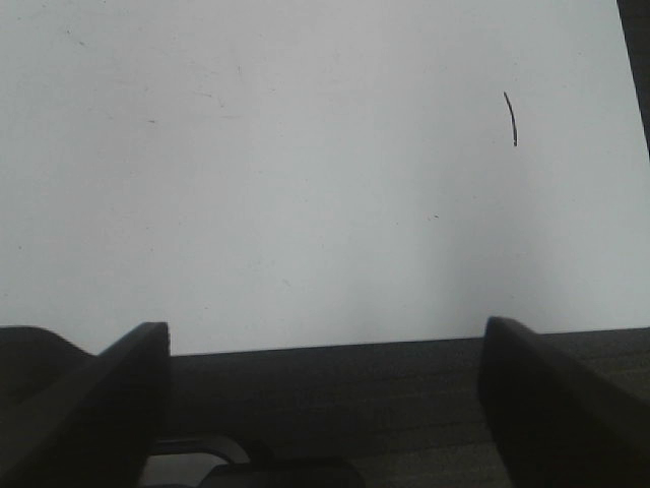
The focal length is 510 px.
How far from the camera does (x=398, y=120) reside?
1.230 feet

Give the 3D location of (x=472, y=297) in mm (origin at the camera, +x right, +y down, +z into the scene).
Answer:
(101, 50, 349)

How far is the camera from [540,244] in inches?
14.19

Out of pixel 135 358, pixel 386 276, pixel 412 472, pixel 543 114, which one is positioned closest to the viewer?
pixel 135 358

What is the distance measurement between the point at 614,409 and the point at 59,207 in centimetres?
35.4

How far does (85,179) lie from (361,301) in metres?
0.21

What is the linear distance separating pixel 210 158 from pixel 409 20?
18.6cm

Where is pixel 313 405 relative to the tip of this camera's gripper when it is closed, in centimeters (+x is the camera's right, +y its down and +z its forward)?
(-1.4, 17.7, 46.7)

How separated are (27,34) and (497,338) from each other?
1.324 feet

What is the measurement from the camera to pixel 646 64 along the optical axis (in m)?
0.48

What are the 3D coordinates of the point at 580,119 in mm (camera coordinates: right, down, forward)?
(191, -79, 384)

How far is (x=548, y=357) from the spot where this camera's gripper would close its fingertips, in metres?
0.05

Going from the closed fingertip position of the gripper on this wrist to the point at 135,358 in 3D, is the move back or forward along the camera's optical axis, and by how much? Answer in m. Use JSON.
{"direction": "back", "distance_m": 0.022}

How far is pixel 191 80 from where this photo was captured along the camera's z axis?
1.226 feet

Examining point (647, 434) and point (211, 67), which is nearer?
point (647, 434)

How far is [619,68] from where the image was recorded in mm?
395

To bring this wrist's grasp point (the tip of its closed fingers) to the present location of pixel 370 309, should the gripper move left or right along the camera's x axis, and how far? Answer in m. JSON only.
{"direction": "right", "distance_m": 0.030}

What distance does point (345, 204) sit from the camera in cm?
35.8

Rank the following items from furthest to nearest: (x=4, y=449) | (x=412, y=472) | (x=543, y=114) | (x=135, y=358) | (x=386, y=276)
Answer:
(x=412, y=472), (x=543, y=114), (x=386, y=276), (x=135, y=358), (x=4, y=449)

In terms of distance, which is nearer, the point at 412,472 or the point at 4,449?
the point at 4,449

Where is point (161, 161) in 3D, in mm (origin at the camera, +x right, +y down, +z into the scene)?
(-115, -45, 359)

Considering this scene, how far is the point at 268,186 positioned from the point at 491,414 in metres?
0.27

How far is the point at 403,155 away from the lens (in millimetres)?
369

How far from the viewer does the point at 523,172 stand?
14.64 inches

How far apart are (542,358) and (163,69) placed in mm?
350

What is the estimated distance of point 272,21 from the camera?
388 mm
